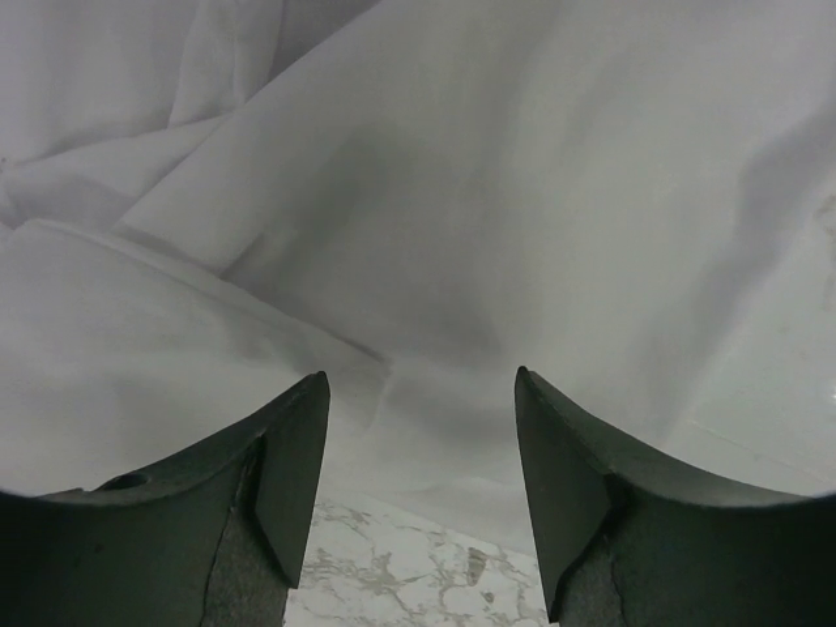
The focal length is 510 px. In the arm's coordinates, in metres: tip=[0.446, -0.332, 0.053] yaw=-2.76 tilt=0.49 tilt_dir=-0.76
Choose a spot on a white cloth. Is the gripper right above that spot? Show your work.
White cloth: at (576, 190)
Where the gripper would land: (441, 327)
Gap right in the picture ~ 0.039 m
Gap up in the picture ~ 0.050 m
Picture right, in the arm's axes = (cos(yaw), sin(yaw)) = (cos(-2.76), sin(-2.76)) = (-0.928, -0.372)
Picture up, in the arm's axes = (-sin(yaw), cos(yaw)) = (0.372, -0.928)
Move = gap right * picture right + gap up * picture up = 0.039 * (-0.928, -0.372) + 0.050 * (0.372, -0.928) = (-0.018, -0.061) m
New position = tip + move = (0.446, -0.332) + (-0.018, -0.061) = (0.428, -0.393) m
Length of the move = sqrt((-0.018)**2 + (-0.061)**2) = 0.064 m
Lined up (within 0.02 m)? 0.064 >= 0.02, so no
